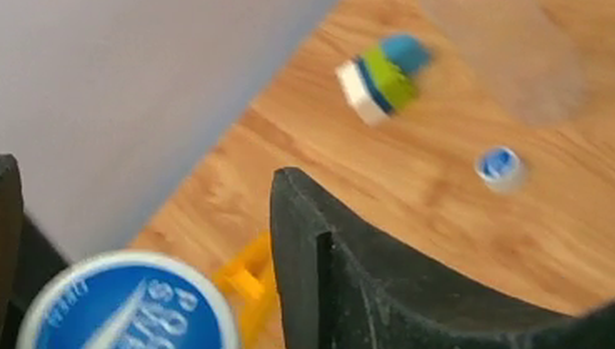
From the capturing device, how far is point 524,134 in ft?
1.915

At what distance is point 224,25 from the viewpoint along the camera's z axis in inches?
33.08

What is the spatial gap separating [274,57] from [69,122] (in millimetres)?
265

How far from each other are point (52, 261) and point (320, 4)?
2.500 feet

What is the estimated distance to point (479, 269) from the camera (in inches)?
21.11

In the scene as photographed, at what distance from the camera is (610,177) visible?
518mm

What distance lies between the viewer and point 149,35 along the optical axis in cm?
79.7

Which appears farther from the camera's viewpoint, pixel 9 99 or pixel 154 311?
pixel 9 99

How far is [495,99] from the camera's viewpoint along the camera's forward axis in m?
0.578

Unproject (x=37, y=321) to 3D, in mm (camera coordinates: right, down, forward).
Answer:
(-36, 20, 93)

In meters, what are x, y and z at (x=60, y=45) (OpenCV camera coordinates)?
(-0.271, -0.140, 0.749)

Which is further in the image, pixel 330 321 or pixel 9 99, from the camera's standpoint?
pixel 9 99

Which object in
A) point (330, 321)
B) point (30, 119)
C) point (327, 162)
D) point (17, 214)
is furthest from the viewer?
point (30, 119)

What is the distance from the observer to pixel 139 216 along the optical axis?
0.858m

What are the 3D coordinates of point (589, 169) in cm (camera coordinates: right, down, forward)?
(18.7, -0.6, 53.3)

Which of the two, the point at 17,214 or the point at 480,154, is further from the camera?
the point at 480,154

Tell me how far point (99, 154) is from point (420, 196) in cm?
38.8

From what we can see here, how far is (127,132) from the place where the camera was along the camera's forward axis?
0.819 meters

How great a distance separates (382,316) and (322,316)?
2.6 centimetres

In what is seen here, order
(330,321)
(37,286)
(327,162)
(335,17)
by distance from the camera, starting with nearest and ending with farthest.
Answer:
(330,321), (37,286), (327,162), (335,17)

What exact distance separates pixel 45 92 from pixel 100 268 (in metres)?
0.715

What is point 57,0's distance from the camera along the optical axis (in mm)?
732

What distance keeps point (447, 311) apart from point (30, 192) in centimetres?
77.9
